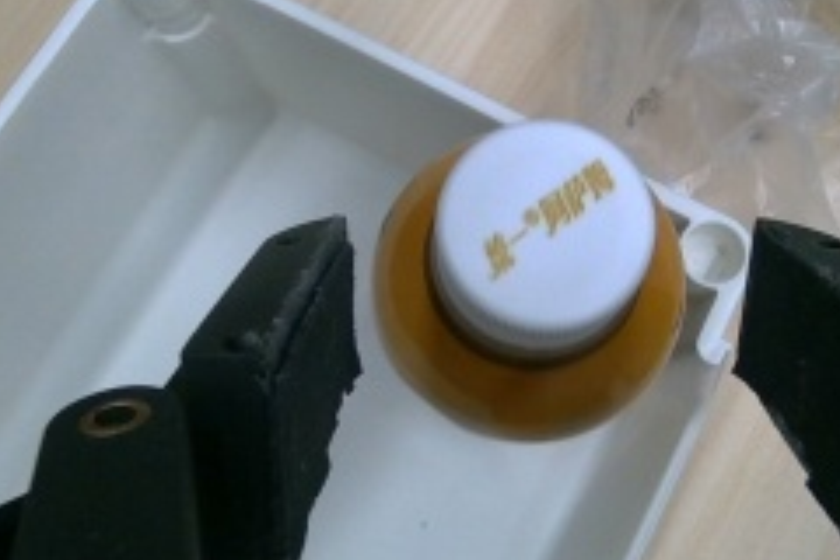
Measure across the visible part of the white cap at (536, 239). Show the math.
Actual size ≈ 2.9 cm
Edges: (432, 239), (652, 239)
Size in pixels = 652 − 432 = 220 px
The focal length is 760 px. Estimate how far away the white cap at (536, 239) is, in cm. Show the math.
Distance from the camera = focal length × actual size / size in pixels = 760 × 2.9 / 220 = 10.0 cm
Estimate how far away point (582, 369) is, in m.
0.12
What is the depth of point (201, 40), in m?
0.24
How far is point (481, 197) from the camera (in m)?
0.10
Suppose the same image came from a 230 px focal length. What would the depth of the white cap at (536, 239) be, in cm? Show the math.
Distance from the camera = focal length × actual size / size in pixels = 230 × 2.9 / 220 = 3.0 cm
